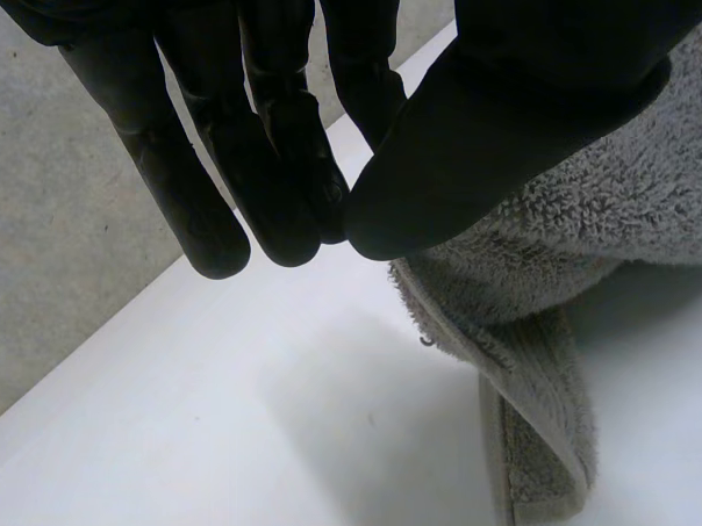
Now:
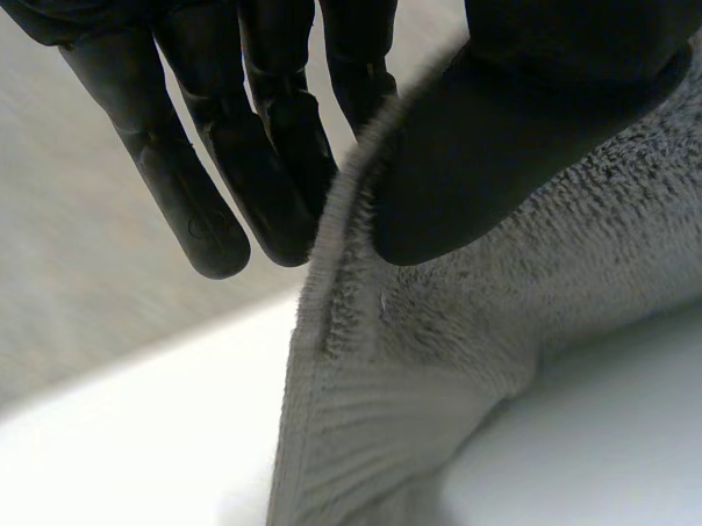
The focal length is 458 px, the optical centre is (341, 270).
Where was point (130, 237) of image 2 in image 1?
[15, 252]
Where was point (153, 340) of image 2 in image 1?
[79, 330]
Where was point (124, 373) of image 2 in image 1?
[66, 366]
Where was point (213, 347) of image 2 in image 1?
[134, 320]
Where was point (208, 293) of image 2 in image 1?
[111, 274]
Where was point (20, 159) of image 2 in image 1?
out of view
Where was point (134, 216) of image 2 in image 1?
[10, 232]
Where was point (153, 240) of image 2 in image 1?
[39, 247]
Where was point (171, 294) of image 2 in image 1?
[77, 287]
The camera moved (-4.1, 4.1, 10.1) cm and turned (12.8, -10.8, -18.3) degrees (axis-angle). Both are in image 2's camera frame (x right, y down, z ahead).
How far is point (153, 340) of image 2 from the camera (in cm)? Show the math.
Same point in image 1: (79, 330)
Lens distortion: small
Corrected for the turn = (79, 330) rotated by (-12.8, 10.8, 18.3) degrees = (155, 357)
Disparity in y = 357 - 340 = 17 px
Pixels from centre = 357 - 270 = 87 px
Depth = (focal length * move down - pixels from centre * move ahead) / disparity = (458 * 4.1 - 87 * 10.1) / 17 = (1877.8 - 878.7) / 17 = 999.1 / 17 = 58.8 cm
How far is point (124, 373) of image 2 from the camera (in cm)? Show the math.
Same point in image 1: (66, 366)
Lens distortion: small
Corrected for the turn = (66, 366) rotated by (-12.8, 10.8, 18.3) degrees = (131, 386)
Disparity in y = 386 - 373 = 13 px
Pixels from centre = 386 - 270 = 116 px
Depth = (focal length * move down - pixels from centre * move ahead) / disparity = (458 * 4.1 - 116 * 10.1) / 13 = (1877.8 - 1171.6) / 13 = 706.2 / 13 = 54.3 cm
